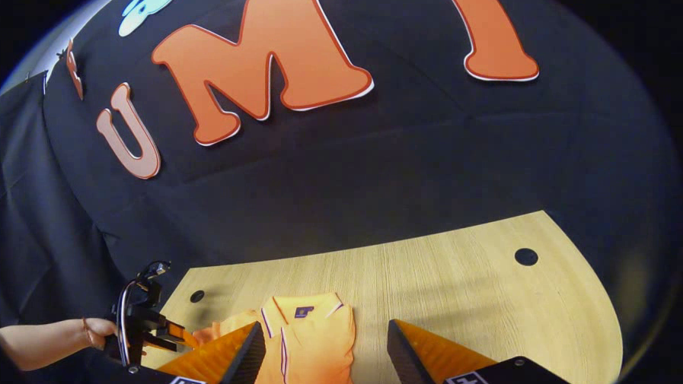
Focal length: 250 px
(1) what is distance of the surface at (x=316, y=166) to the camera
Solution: 463 millimeters.
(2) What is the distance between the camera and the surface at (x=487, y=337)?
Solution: 259 millimeters.
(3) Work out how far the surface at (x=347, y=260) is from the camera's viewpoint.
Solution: 547 millimeters.
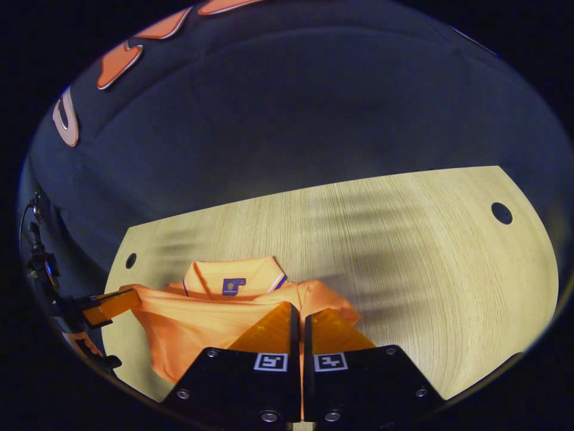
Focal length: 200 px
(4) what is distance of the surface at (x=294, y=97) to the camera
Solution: 197 millimeters.
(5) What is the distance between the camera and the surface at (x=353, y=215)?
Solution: 277 millimeters.
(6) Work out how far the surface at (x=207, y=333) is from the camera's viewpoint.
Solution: 189 millimeters.
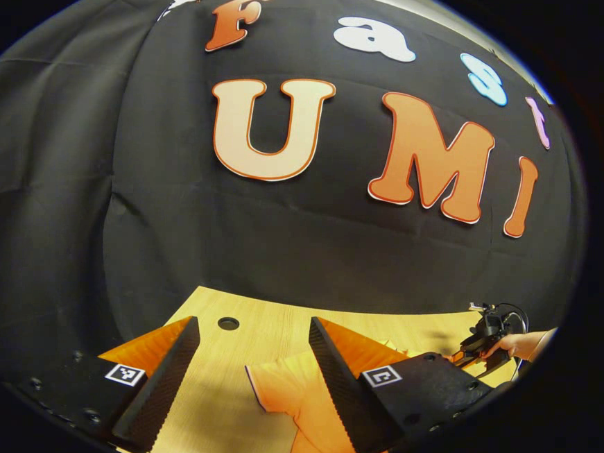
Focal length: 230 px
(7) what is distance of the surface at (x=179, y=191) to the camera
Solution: 529 millimeters.
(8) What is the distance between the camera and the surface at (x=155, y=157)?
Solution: 468 millimeters.
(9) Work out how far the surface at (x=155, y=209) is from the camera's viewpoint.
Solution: 507 millimeters.
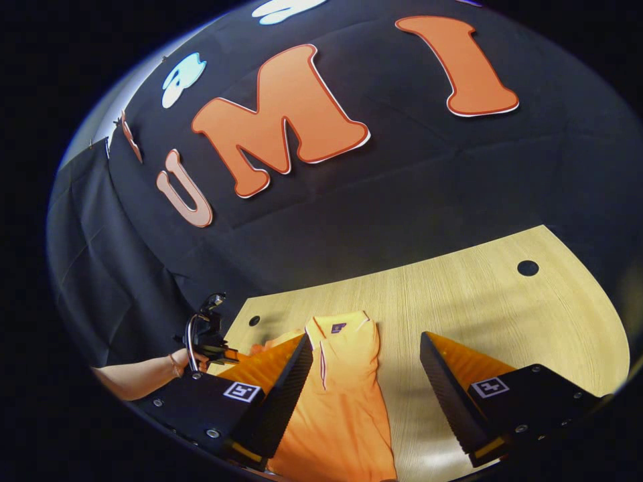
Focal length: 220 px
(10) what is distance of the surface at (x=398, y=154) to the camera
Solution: 365 millimeters.
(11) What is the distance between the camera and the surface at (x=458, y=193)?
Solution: 378 millimeters.
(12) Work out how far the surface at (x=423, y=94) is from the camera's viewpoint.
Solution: 266 millimeters.
